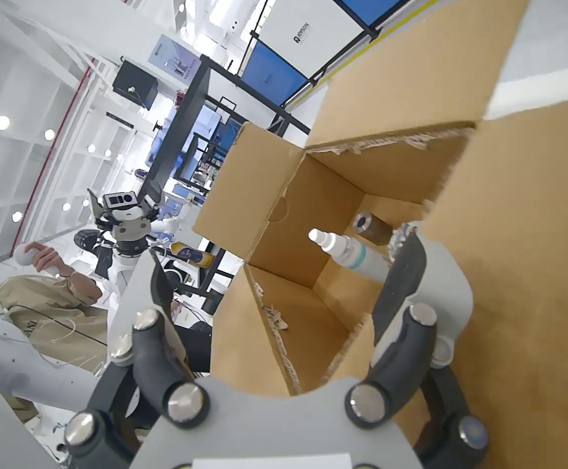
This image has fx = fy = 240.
Does the surface at (147, 369) appear deeper in the image than the surface at (484, 373)? Answer: No
From the surface at (147, 369), how far is the surface at (382, 7)? A rough figure will do. Answer: The distance from the surface at (147, 369) to the surface at (382, 7) is 3.22 metres.
Depth-wise, the surface at (155, 438) or the surface at (382, 7): which comes first? Answer: Measured from the camera, the closer of the surface at (155, 438) and the surface at (382, 7) is the surface at (155, 438).
How far away from the viewer does the surface at (481, 352) sit? A rough figure will do. Answer: Seen from the camera, the surface at (481, 352) lies at a depth of 0.11 metres.
What's farther from the viewpoint: the surface at (470, 172) or the surface at (377, 16)? Answer: Of the surface at (470, 172) and the surface at (377, 16), the one farther from the camera is the surface at (377, 16).
how far the surface at (470, 172) from the surface at (155, 438)
A rough figure will do. Answer: The distance from the surface at (470, 172) to the surface at (155, 438) is 0.18 metres.
Between the surface at (377, 16) and the surface at (481, 352), what's the distance? A rough figure will do. Answer: Measured point to point, the surface at (377, 16) and the surface at (481, 352) are 3.21 metres apart.
